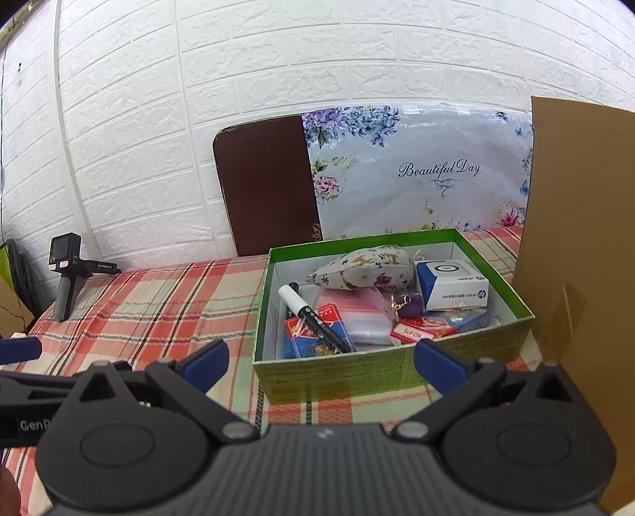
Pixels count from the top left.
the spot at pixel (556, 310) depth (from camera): 24.1 centimeters.
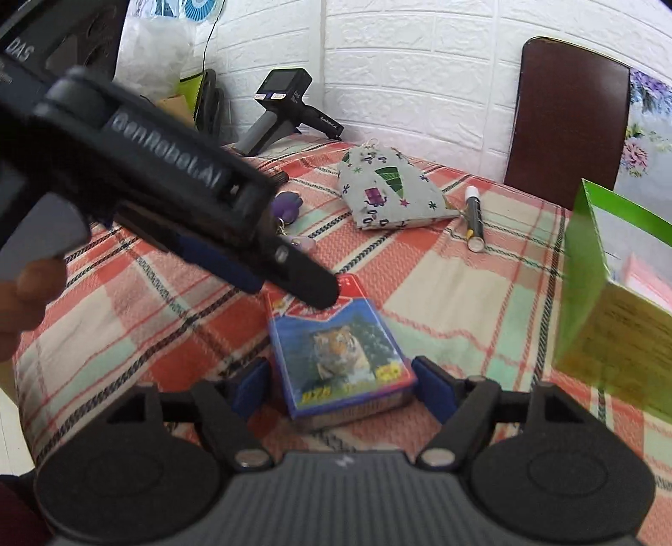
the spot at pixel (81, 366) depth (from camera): 14.5 centimeters.
